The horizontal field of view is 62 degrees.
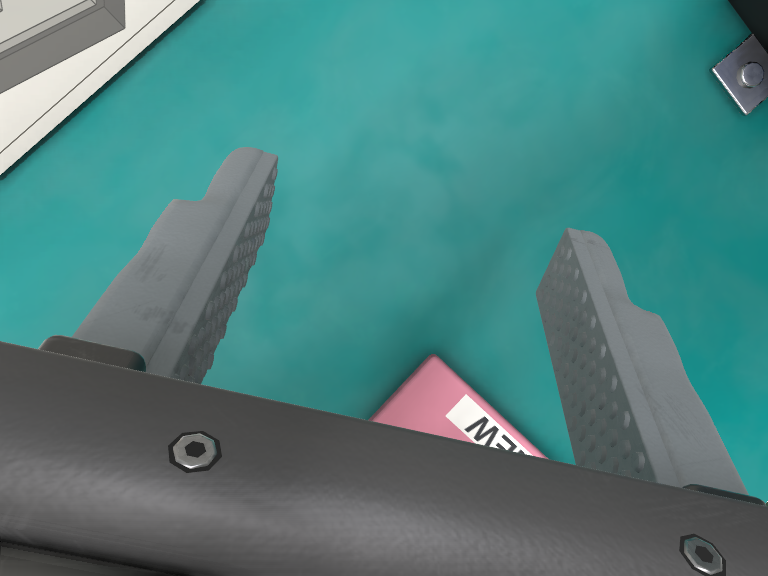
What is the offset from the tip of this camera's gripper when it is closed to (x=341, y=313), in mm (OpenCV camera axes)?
(-24, 25, 103)

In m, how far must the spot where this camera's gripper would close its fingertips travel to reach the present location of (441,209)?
0.10

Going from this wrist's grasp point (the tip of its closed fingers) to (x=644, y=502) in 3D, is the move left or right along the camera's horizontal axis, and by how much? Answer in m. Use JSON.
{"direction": "right", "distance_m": 0.020}

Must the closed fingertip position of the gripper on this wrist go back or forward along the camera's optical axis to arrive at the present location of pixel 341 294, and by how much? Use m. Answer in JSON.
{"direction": "forward", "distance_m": 0.102}

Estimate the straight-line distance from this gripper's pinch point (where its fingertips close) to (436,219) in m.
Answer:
0.10

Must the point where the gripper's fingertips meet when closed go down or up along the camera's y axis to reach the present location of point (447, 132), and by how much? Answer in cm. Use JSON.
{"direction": "up", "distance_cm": 4.6}

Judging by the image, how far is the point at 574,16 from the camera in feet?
0.82

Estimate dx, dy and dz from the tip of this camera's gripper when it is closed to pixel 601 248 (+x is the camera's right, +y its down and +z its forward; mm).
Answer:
(41, 6, -9)

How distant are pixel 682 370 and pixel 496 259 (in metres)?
0.15

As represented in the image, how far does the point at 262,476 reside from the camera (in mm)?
59

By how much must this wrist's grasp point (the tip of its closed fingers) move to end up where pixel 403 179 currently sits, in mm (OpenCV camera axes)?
(1, -28, 100)

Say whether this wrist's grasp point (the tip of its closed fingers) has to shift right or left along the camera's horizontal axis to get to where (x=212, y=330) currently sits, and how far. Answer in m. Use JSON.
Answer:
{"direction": "left", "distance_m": 0.035}

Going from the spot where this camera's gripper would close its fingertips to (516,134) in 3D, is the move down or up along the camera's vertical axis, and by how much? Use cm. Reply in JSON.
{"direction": "up", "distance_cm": 4.6}

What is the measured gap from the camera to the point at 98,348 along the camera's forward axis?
3.10 inches

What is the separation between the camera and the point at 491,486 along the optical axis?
64 mm

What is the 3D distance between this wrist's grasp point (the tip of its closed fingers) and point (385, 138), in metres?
0.11

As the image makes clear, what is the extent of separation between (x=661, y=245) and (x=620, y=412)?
0.18 meters

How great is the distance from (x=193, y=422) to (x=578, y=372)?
0.274ft

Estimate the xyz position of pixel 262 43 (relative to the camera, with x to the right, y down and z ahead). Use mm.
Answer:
(-46, -93, 243)

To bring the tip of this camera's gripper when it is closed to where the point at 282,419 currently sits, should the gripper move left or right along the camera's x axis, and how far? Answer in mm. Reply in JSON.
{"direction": "left", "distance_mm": 17}
